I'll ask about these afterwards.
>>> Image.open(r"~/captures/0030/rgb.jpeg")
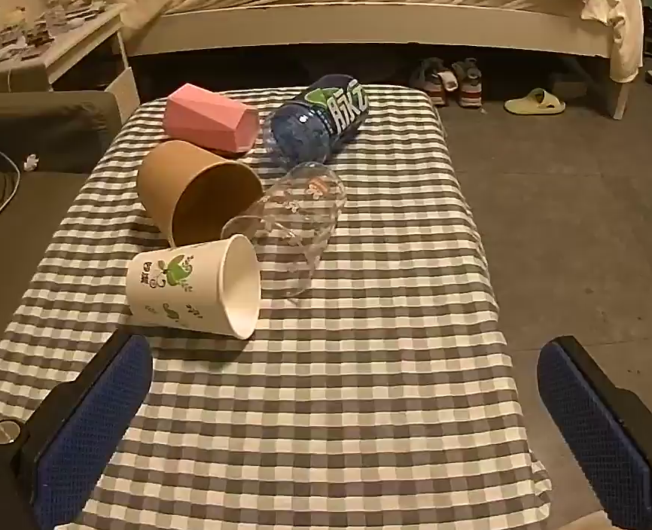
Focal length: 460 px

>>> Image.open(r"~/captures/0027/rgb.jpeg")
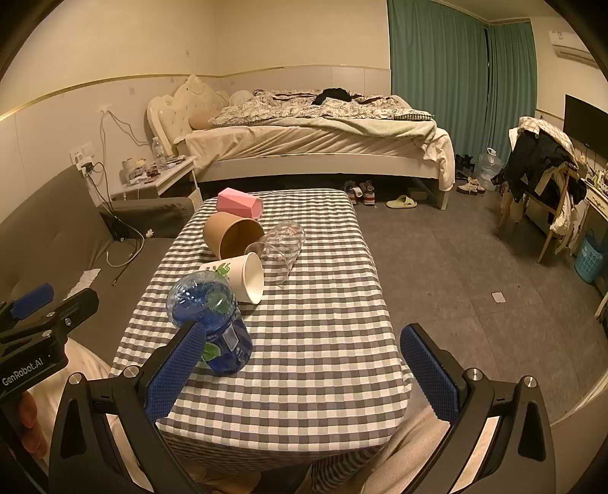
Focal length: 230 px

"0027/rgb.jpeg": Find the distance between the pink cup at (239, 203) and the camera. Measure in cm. Roughly 47.8 cm from the viewpoint.
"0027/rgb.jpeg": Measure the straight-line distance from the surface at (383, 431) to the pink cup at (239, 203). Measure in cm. Looks like 47.0 cm.
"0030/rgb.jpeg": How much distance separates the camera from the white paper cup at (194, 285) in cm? Roughly 28.6 cm.
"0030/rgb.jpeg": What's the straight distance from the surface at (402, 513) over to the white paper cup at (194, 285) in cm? ~18.6 cm
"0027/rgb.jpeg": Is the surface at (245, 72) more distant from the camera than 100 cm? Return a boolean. true
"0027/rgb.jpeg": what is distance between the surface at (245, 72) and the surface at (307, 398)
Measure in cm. It's about 312.2 cm.
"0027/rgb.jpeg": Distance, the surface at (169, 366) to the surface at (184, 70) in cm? Around 245.3 cm, point to point.
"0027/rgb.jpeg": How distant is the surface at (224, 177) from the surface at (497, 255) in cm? They're about 190.0 cm apart.
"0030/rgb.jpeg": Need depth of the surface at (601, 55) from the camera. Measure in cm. Estimated at 128.1 cm.
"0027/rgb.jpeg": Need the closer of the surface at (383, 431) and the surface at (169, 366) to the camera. The surface at (169, 366) sits closer.
